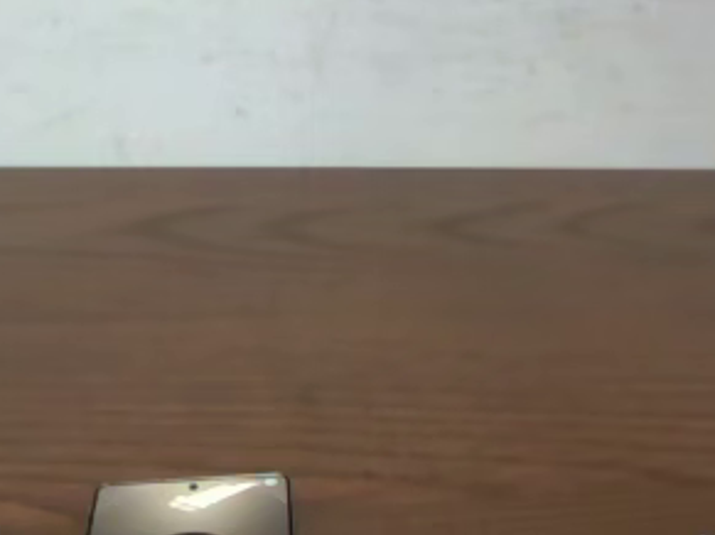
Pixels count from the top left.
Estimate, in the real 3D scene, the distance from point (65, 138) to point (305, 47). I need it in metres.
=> Approximately 0.189m.
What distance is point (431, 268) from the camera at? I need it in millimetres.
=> Approximately 505mm.
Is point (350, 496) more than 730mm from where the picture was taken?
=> No.
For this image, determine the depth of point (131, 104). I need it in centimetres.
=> Approximately 58.7cm.
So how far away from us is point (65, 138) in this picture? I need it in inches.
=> Approximately 23.3in.
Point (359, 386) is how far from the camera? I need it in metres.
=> Approximately 0.396m.
